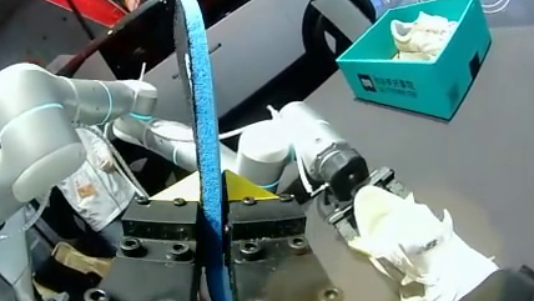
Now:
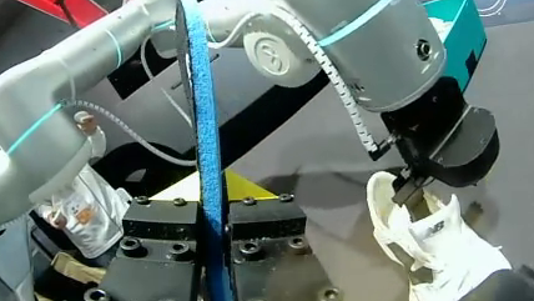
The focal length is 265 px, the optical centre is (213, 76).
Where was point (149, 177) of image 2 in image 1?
[149, 169]
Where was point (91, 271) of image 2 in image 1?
[92, 261]
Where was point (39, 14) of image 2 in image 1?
[41, 2]
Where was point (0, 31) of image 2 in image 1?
[2, 20]
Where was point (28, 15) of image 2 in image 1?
[30, 4]
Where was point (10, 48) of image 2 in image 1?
[12, 36]
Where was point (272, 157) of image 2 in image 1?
hidden
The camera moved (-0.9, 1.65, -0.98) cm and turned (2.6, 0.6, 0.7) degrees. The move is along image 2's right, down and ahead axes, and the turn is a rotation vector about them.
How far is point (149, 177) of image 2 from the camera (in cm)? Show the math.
Match in image 1: (149, 169)
Lens distortion: too large to triangulate
Depth ≈ 252.9 cm
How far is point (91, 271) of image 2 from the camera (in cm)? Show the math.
Match in image 1: (92, 261)
Lens distortion: too large to triangulate
Depth ≈ 135.0 cm
